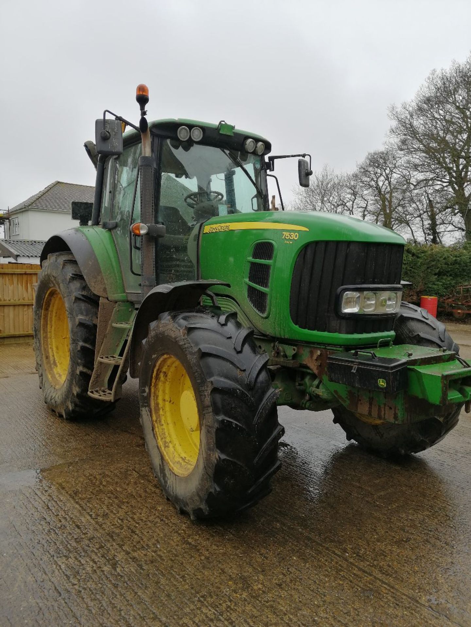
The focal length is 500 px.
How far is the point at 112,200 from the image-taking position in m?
4.49

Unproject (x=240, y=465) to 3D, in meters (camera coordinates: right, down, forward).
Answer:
(0.02, 0.76, 2.48)

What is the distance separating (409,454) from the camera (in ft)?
12.5

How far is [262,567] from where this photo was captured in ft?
7.93

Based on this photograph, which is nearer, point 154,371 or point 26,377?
point 154,371

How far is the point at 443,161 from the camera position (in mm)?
20547

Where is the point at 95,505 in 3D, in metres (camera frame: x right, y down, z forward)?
(-0.85, 1.17, 3.00)

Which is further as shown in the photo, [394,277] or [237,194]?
[237,194]

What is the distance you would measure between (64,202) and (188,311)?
4249 cm

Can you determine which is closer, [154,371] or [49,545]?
[49,545]

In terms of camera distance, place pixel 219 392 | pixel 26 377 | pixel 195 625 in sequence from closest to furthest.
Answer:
pixel 195 625 < pixel 219 392 < pixel 26 377

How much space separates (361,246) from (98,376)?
7.71ft

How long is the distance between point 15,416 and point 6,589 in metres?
2.78

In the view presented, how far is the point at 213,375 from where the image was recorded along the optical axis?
8.34 ft

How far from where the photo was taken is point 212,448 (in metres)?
2.53

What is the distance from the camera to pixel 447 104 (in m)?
20.5

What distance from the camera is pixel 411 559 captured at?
2.52m

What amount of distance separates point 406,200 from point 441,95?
15.5 feet

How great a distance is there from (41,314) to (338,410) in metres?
3.19

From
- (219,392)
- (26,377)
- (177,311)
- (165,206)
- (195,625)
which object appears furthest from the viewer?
(26,377)

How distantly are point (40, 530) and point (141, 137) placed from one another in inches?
109

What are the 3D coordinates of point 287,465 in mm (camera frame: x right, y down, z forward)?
(386, 1143, 3709)

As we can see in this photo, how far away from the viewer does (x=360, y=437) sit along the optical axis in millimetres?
3879
